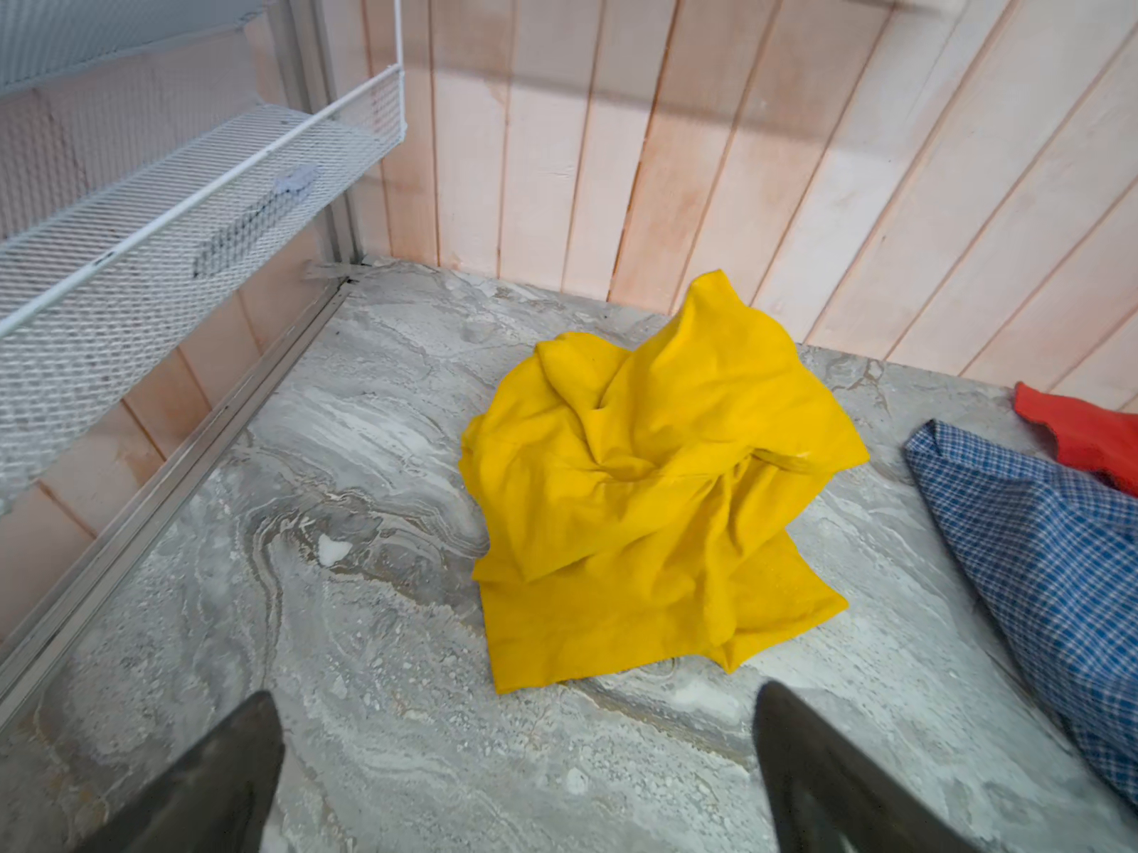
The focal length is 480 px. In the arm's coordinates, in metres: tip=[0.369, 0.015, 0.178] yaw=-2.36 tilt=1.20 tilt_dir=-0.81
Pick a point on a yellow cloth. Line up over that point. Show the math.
Yellow cloth: at (645, 463)
Spot straight below the gripper: (487, 822)
Error right in the picture ≈ 0.074 m
Error up in the picture ≈ 0.129 m
Picture right, in the arm's axes = (cos(yaw), sin(yaw)) = (cos(-2.36), sin(-2.36)) = (-0.710, -0.704)
Picture up, in the arm's axes = (-sin(yaw), cos(yaw)) = (0.704, -0.710)
Move = error right × picture right + error up × picture up = 0.074 × (-0.710, -0.704) + 0.129 × (0.704, -0.710) = (0.038, -0.144) m
Target = tip + move = (0.369, 0.015) + (0.038, -0.144) = (0.407, -0.129) m
Distance to move = √(0.038² + (-0.144)²) = 0.149 m
Lined up before moving (within 0.02 m)? 0.149 ≥ 0.02, so no
